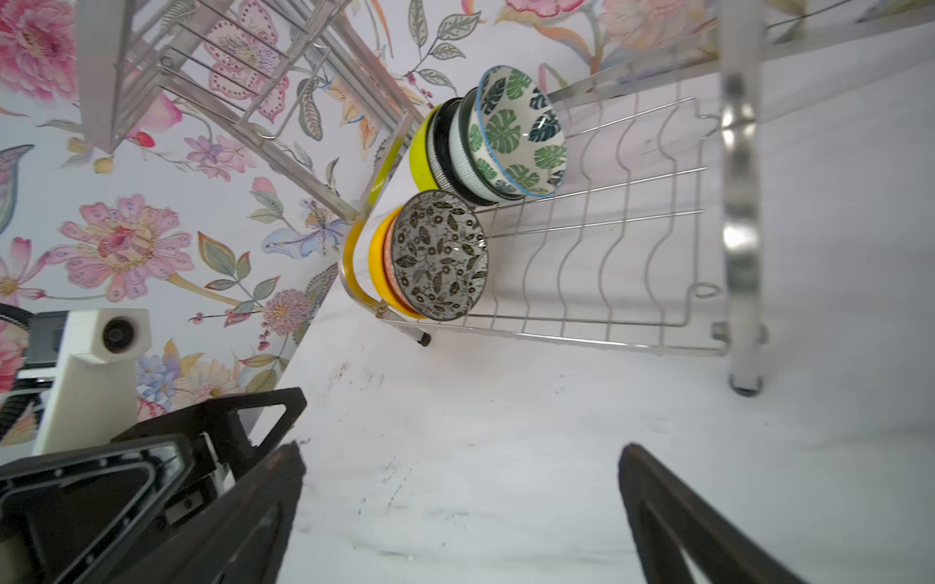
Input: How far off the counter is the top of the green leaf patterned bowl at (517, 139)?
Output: Around 148 millimetres.
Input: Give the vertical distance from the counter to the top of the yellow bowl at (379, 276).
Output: Around 151 millimetres.
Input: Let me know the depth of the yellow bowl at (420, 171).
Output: Around 348 millimetres.
